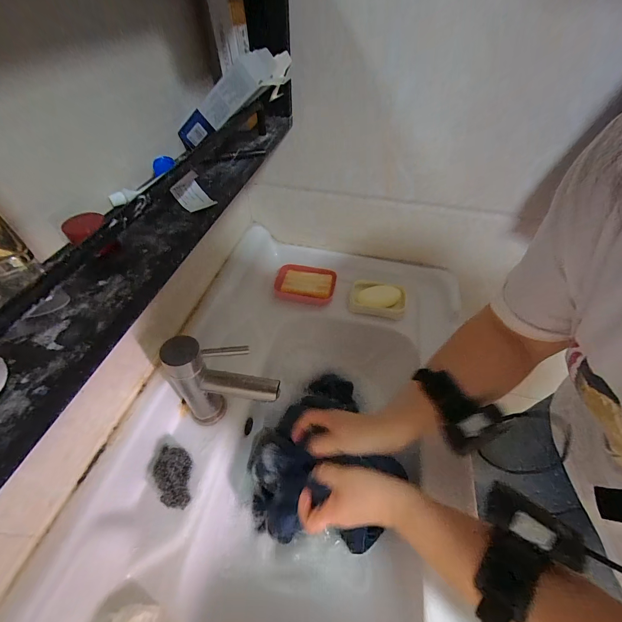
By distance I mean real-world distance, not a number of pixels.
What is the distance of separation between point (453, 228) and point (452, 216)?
0.03 meters

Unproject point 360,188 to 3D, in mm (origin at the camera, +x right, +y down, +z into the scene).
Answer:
(98, -241, 577)

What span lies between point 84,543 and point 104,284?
1.001ft

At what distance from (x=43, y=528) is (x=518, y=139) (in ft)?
2.58

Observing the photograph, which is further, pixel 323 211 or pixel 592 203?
pixel 323 211

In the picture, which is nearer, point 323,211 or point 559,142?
point 559,142

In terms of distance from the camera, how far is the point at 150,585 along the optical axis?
1.145 ft

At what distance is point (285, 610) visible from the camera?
0.38 m

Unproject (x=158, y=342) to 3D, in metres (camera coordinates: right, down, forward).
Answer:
(-0.229, 0.048, 0.440)

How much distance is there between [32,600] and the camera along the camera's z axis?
0.926 feet

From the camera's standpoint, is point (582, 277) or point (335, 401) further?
point (335, 401)

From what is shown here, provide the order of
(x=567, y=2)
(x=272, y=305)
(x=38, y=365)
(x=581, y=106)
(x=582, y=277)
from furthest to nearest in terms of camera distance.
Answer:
(x=272, y=305)
(x=581, y=106)
(x=567, y=2)
(x=582, y=277)
(x=38, y=365)

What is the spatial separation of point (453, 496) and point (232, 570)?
32.0 cm

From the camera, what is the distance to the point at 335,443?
0.38 meters

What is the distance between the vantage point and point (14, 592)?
274 millimetres

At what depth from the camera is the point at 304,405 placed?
0.55 m

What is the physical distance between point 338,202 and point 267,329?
30.2 cm

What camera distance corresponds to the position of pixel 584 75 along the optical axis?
0.39 metres

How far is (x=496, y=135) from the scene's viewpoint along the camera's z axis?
1.490ft

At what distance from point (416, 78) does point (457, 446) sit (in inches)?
19.19

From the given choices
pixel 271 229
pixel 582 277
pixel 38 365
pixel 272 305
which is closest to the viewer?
pixel 38 365

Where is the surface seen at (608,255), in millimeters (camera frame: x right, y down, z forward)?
(212, -39, 209)

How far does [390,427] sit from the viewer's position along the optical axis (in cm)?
37.6
